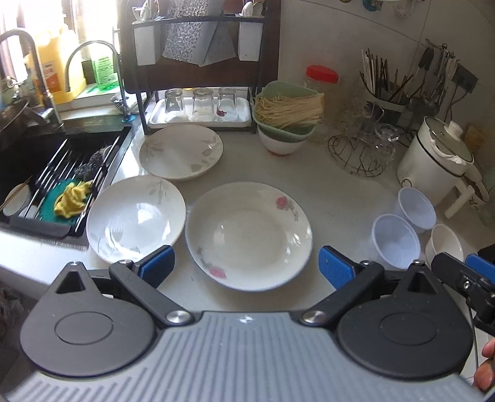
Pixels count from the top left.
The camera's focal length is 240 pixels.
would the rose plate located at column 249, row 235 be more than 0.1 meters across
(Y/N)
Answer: Y
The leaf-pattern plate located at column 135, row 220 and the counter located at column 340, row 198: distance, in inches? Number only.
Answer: 16.4
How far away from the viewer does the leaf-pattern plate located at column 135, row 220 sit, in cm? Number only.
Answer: 39.6
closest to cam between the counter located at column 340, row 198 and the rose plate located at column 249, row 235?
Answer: rose plate
